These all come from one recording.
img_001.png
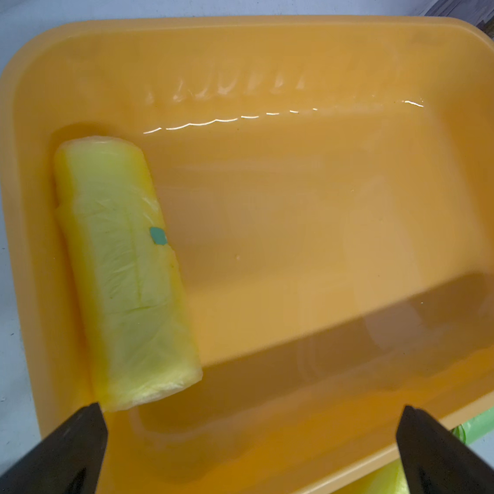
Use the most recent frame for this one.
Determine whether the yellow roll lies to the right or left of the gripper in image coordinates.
Left
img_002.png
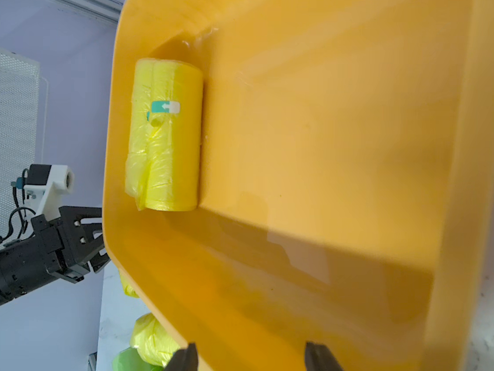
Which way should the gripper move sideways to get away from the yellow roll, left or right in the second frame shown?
Right
